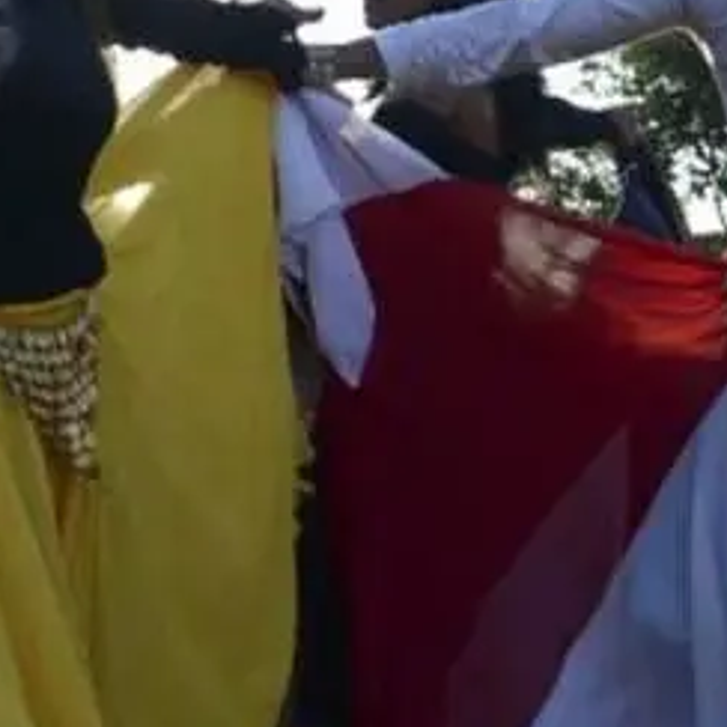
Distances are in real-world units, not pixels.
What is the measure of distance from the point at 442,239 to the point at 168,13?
0.73 meters

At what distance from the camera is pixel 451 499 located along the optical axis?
459cm

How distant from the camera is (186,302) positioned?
4044mm

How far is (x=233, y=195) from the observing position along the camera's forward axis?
430 centimetres

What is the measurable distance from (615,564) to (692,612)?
16cm

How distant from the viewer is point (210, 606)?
3.74 metres

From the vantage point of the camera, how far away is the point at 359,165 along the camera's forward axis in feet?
15.1

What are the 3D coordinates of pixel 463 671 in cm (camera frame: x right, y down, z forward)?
(16, 49, 452)

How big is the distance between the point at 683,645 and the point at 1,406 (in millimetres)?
1453

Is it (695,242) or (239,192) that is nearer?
(239,192)

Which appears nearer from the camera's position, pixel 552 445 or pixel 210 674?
pixel 210 674

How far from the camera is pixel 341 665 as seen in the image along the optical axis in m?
5.06

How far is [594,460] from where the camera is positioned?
4.50 meters

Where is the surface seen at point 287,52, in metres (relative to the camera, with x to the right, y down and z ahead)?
(-0.12, -0.49, 4.38)

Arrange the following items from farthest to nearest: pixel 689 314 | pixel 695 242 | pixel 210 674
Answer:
1. pixel 695 242
2. pixel 689 314
3. pixel 210 674

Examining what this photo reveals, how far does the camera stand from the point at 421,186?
465 centimetres

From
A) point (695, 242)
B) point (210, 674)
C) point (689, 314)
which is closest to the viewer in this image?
point (210, 674)

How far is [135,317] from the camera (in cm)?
392

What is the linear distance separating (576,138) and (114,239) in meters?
1.64

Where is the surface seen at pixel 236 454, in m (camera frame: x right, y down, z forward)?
(-0.18, 0.13, 3.91)

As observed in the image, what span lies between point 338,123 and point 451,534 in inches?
27.4

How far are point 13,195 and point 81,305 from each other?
0.24m

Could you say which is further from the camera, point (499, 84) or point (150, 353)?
point (499, 84)
